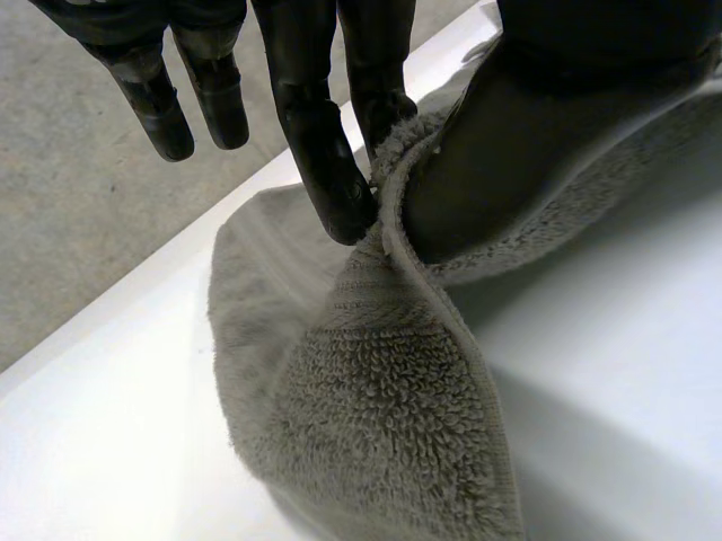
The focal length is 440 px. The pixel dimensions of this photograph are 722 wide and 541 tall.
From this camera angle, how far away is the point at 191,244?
0.575 metres

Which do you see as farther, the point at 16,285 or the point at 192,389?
the point at 16,285

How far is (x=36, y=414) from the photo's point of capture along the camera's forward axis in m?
0.414

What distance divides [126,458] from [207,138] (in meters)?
0.480

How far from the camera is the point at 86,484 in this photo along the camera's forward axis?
0.287m

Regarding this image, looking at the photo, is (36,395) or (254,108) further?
(254,108)

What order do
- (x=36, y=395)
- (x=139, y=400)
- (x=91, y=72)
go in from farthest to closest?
(x=91, y=72) → (x=36, y=395) → (x=139, y=400)

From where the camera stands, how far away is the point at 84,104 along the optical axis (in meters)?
0.558

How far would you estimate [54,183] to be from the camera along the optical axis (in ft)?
1.840

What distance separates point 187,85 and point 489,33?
0.438m

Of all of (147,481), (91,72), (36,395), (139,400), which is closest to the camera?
(147,481)

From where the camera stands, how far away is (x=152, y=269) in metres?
0.576

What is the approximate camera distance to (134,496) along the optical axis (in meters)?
0.254

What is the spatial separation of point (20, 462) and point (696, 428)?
17.80 inches

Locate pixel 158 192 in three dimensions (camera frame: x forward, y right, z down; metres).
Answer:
(0.626, -0.289, -0.117)

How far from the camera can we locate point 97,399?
370 millimetres

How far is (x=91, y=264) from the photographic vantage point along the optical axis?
604 millimetres

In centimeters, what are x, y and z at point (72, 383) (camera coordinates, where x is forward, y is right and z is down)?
(42.6, -28.1, 10.6)

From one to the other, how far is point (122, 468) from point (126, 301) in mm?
294

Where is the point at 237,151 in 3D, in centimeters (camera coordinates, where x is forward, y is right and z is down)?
(66.9, -18.9, -18.6)

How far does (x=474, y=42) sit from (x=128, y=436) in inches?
25.82

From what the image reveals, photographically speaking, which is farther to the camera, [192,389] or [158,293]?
[158,293]

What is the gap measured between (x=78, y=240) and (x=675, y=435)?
0.664m
